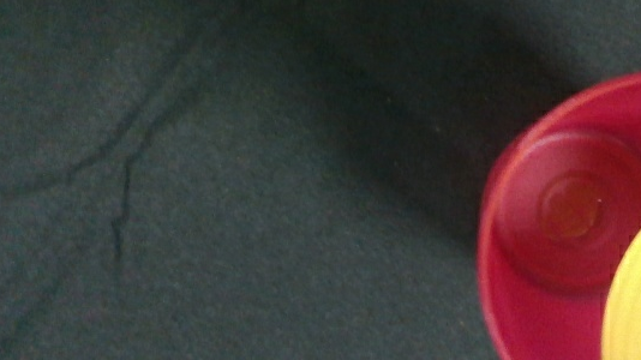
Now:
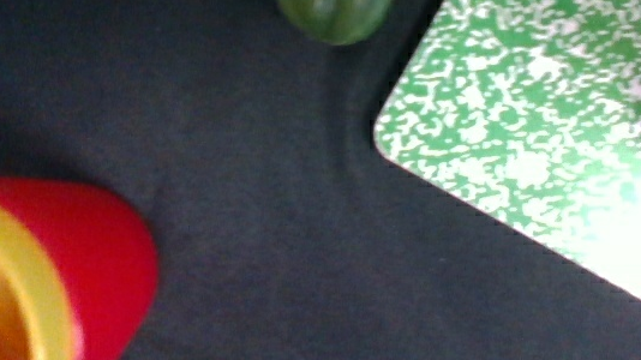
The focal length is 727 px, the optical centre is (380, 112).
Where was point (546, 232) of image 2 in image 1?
out of view
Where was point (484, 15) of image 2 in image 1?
out of view
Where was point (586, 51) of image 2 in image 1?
out of view
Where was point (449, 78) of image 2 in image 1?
out of view
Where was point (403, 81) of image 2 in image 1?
out of view
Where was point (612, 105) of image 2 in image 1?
out of view
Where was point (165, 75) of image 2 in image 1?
out of view
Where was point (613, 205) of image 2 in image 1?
out of view
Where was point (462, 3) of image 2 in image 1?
out of view
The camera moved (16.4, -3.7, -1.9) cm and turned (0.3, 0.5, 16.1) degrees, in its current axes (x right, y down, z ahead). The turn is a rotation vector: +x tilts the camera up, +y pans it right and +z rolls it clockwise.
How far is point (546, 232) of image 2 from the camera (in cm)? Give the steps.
In image 1: out of view, so can't triangulate
Estimated depth ≈ 23.4 cm
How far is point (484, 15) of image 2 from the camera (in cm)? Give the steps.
In image 1: out of view, so can't triangulate
Estimated depth ≈ 23.4 cm
